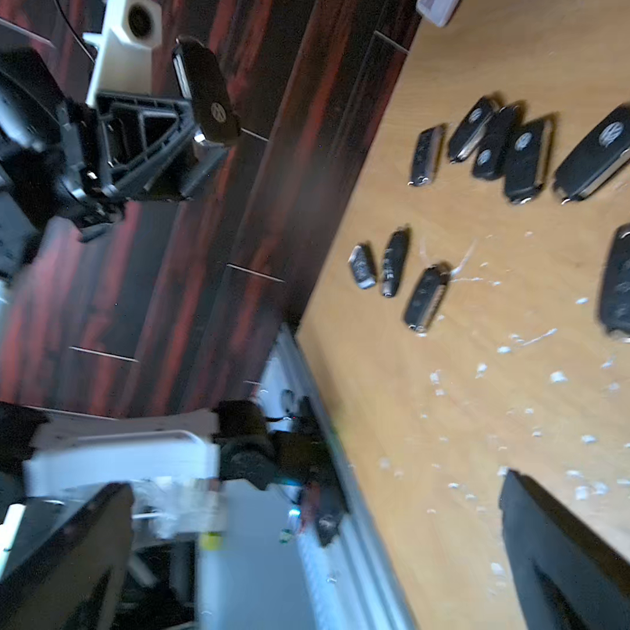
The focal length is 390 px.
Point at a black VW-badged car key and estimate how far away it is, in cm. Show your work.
Location: (400, 241)
Opposite edges: (385, 296), (401, 228)
Apparent span = √((401 - 385)² + (296 - 228)²) = 70 px
True span ≈ 8.1 cm
Depth = focal length × true span / apparent span = 390 × 8.1 / 70 = 45.1 cm
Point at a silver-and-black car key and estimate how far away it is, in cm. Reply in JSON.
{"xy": [466, 136], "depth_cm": 41.5}
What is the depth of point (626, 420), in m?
0.230
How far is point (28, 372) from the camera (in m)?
0.719
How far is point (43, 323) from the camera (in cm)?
69.5
